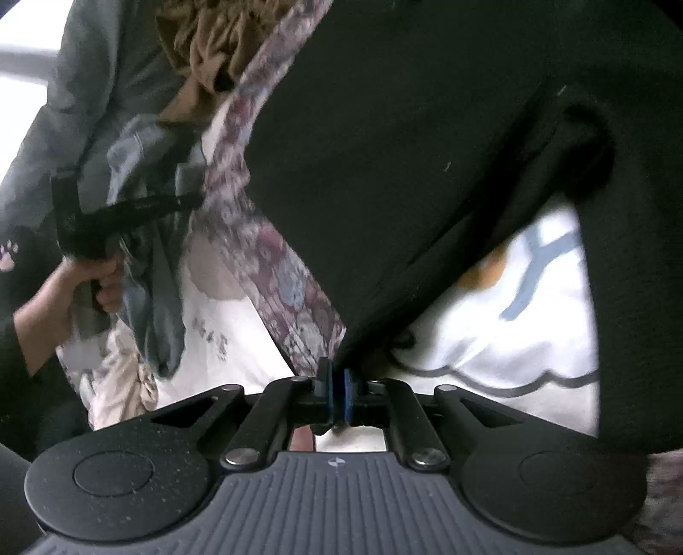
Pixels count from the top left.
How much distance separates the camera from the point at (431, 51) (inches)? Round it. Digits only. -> 6
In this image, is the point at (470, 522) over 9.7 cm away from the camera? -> No
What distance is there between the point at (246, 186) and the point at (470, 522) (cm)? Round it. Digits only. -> 30
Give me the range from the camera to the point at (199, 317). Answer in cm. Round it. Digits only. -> 35
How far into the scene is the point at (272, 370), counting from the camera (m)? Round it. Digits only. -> 0.24
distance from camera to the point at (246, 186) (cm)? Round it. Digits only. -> 28
